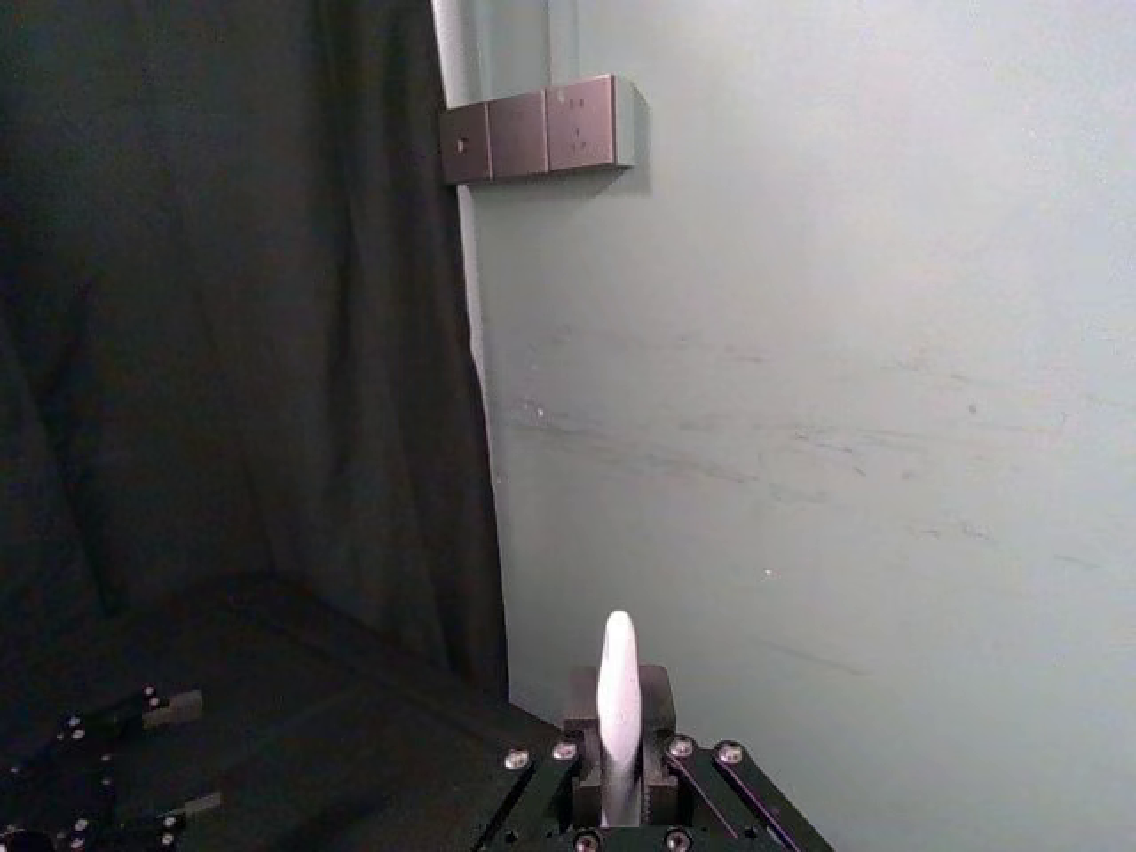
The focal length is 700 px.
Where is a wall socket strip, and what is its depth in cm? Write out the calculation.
Pixel: (533, 126)
Opposite edges: (536, 91), (544, 172)
Apparent size = √((544 - 536)² + (172 - 91)²) = 81 px
Actual size ≈ 8.7 cm
Distance = focal length · actual size / apparent size = 700 · 8.7 / 81 = 75.2 cm
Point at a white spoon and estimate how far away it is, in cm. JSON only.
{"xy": [616, 702], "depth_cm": 14.1}
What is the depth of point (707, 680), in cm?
86.5
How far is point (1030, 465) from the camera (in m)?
0.594
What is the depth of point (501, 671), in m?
1.088
